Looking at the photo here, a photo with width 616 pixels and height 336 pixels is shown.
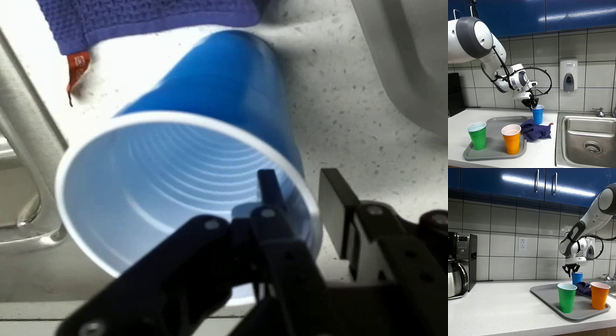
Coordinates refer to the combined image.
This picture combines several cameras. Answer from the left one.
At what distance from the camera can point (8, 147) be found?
1.423 feet

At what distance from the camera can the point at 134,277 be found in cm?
9.7

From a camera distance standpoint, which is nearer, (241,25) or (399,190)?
(241,25)

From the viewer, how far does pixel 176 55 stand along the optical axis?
22.5 centimetres

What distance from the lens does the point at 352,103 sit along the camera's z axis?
225mm

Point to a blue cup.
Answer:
(234, 82)

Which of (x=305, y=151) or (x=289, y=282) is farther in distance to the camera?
(x=305, y=151)

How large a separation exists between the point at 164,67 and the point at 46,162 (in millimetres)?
127

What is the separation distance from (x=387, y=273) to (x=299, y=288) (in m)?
0.026

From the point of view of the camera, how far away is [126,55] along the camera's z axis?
231 mm

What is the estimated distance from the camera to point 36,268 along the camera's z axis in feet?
1.244

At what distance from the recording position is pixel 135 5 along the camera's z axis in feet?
0.677

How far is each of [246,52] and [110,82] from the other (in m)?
0.103

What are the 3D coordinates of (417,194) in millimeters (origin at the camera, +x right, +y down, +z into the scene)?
(125, 17, 254)

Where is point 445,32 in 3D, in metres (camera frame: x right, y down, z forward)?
(0.110, -0.067, 0.191)

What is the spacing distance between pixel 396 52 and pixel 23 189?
36.3 cm

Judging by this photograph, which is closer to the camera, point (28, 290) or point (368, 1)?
point (368, 1)

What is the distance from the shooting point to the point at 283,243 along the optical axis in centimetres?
10.0
